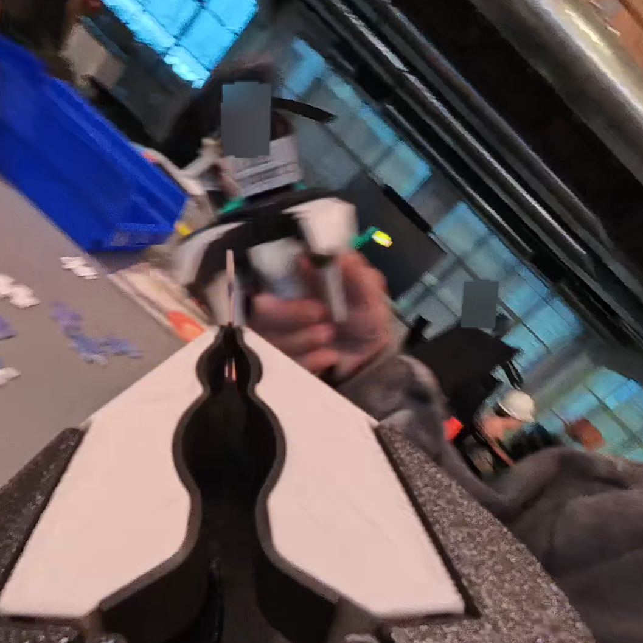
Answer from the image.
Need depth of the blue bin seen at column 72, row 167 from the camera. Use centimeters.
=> The depth is 51.4 cm.
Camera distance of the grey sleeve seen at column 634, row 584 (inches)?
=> Looks like 12.2 in.
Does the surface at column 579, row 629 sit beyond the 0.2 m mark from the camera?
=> No
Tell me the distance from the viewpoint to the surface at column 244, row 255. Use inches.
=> Close to 11.4 in.
